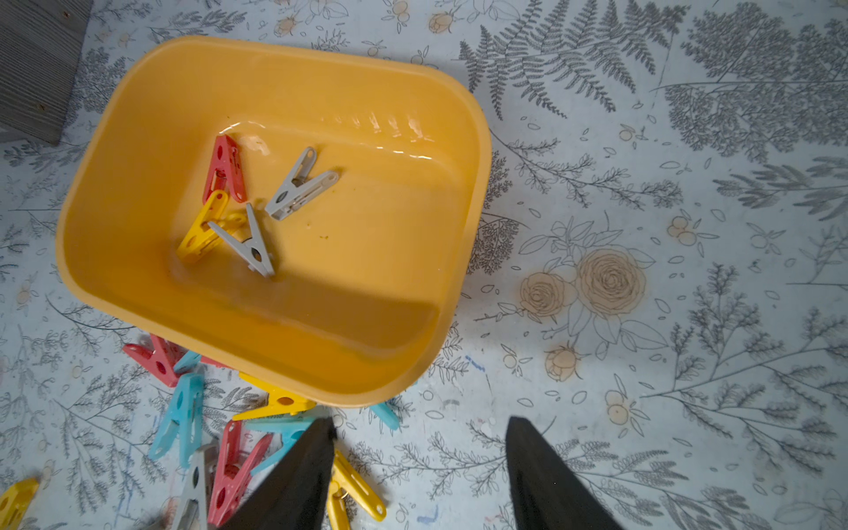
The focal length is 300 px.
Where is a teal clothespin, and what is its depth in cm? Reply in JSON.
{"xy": [183, 414], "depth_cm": 20.3}
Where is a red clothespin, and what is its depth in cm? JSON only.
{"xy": [225, 177], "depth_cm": 23.6}
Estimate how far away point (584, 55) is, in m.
0.213
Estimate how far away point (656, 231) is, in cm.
18.5
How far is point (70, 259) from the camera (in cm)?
17.6
